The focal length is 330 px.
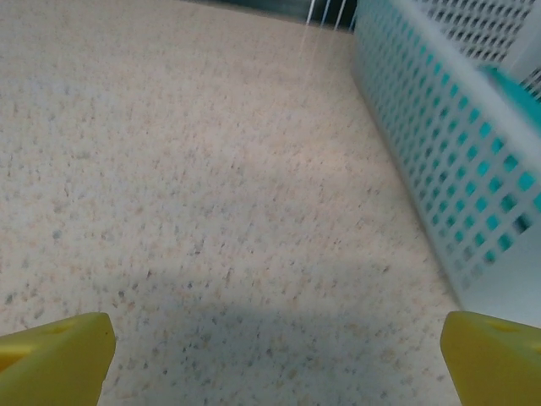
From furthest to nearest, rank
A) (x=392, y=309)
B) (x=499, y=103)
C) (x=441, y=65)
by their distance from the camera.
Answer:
(x=392, y=309), (x=441, y=65), (x=499, y=103)

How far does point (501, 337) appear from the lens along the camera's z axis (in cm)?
7.3

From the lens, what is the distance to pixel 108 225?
0.601 ft

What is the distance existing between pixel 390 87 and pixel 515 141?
0.135m

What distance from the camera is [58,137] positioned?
0.715 ft

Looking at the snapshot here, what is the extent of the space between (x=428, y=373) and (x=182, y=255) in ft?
0.457

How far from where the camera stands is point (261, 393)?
0.144 metres

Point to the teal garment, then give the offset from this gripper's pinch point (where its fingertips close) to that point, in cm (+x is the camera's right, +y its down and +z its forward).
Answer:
(512, 86), offset (20.9, -13.9, 19.3)

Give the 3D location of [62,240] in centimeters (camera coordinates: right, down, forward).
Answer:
(-11.0, 1.8, 17.3)

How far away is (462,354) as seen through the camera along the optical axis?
0.084 meters

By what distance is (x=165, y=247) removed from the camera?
0.181 meters

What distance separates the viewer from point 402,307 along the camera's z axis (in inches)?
7.22

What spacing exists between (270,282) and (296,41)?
0.989 feet

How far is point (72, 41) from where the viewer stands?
11.55 inches

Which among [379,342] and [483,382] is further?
[379,342]

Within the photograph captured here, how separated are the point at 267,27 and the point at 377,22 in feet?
0.598

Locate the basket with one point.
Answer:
(439, 144)

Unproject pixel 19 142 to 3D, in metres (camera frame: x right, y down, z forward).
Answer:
(-0.161, -0.041, 0.209)

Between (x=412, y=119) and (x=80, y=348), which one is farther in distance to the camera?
(x=412, y=119)
